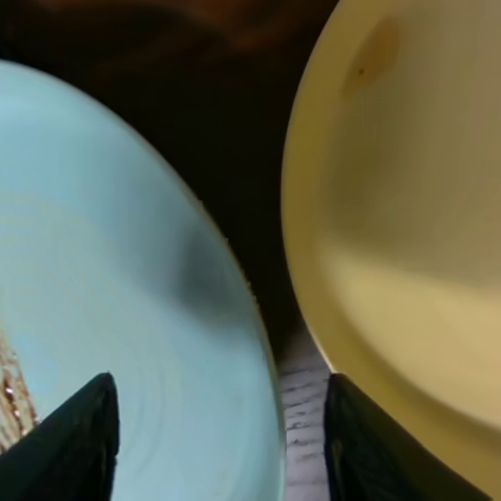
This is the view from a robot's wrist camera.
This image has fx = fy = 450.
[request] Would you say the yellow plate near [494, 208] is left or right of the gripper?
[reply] Hmm, right.
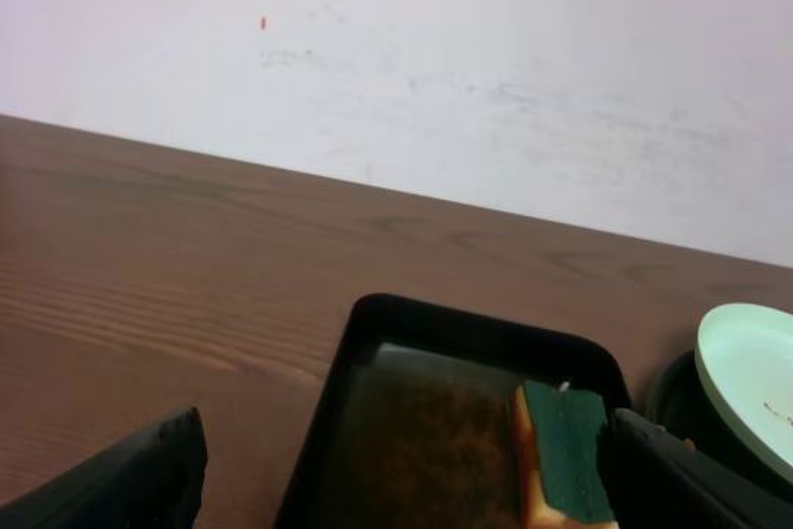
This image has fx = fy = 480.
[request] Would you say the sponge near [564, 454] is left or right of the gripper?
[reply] Hmm, right.
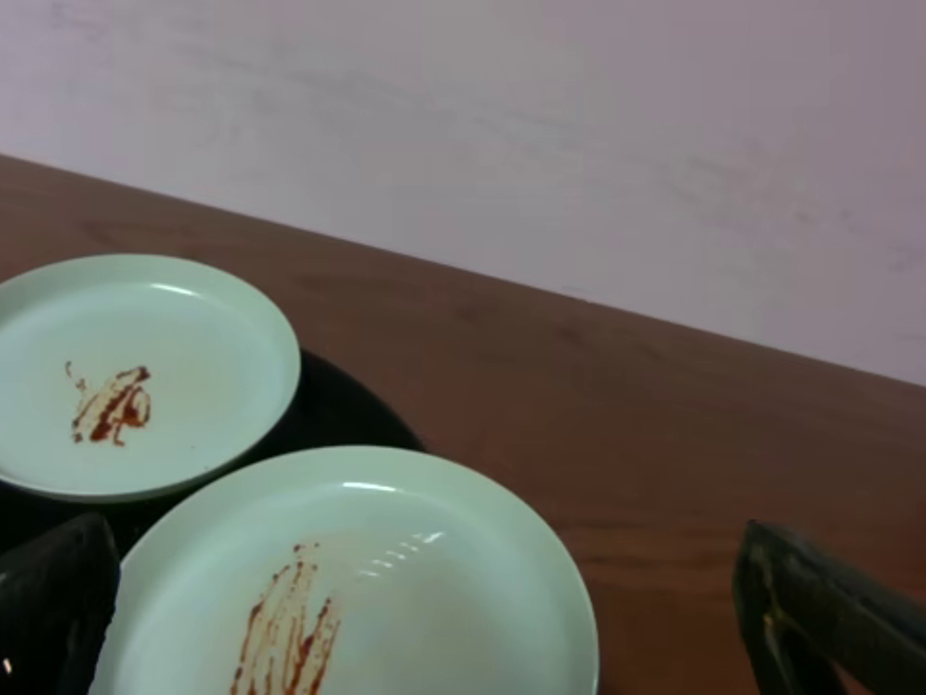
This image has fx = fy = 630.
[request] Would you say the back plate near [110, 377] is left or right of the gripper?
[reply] Hmm, left.
